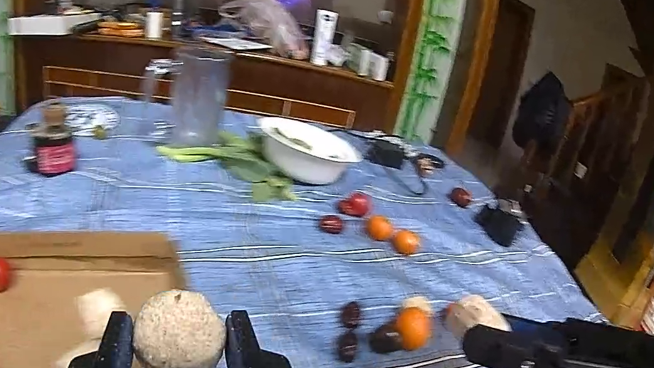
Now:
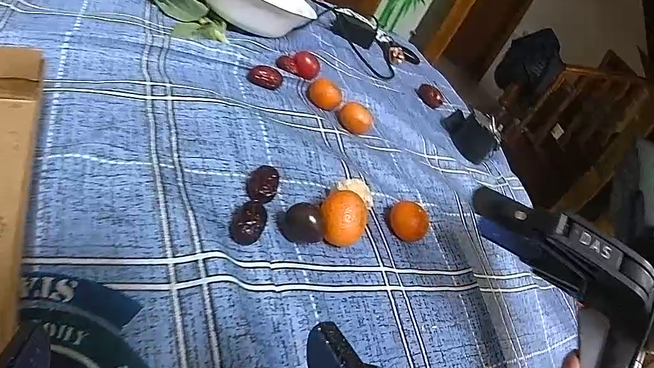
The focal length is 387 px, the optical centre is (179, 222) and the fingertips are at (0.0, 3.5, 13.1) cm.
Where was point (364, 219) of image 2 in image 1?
[427, 325]
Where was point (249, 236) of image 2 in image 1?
[351, 355]
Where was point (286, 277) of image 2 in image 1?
out of view
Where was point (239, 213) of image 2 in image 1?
[340, 341]
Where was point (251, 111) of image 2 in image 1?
[328, 258]
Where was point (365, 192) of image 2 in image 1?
[425, 304]
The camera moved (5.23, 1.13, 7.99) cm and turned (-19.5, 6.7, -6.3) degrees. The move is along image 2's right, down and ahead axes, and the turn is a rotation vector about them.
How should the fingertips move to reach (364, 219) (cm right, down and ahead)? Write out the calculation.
Same point in image 1: (427, 325)
Lens distortion: too large to triangulate
Estimated depth ≈ 23.0 cm
Right of the camera ≈ 12.0 cm
Down from the camera ≈ -0.2 cm
From the fingertips = (right, down, depth) - fingertips = (12.0, -0.2, 23.0) - (0.0, 3.5, 13.1) = (12.0, -3.7, 9.9) cm
If I closed now, would that point be between the fingertips? no
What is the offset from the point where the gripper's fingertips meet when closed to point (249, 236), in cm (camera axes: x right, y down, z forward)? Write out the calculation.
Same point in image 1: (351, 355)
Lens distortion: too large to triangulate
Estimated depth ≈ 21.7 cm
Right of the camera = (x - centre x) × depth / focal length = (249 - 179) × 21.7 / 387 = 3.9 cm
Down from the camera = (y - centre y) × depth / focal length = (236 - 222) × 21.7 / 387 = 0.8 cm
From the fingertips = (right, down, depth) - fingertips = (3.9, 0.8, 21.7) - (0.0, 3.5, 13.1) = (3.9, -2.7, 8.6) cm
If I closed now, would that point be between the fingertips? no
